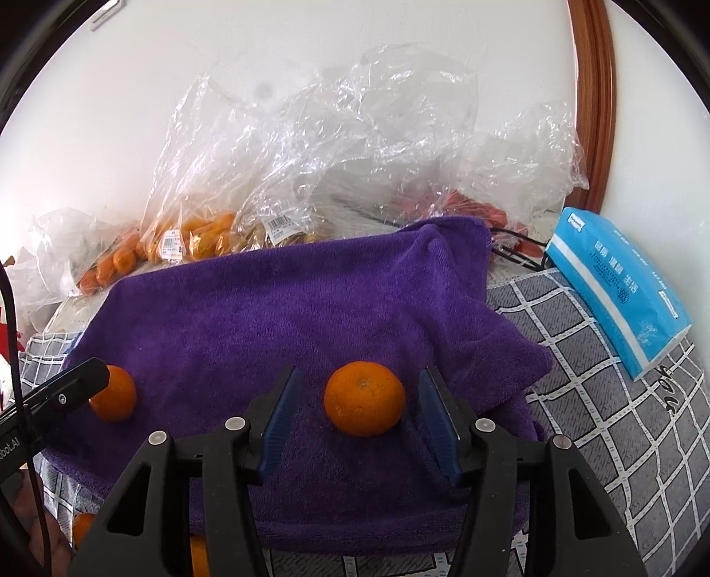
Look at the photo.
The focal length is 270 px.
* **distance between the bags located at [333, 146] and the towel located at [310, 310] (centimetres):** 14.6
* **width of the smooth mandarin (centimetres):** 4.1
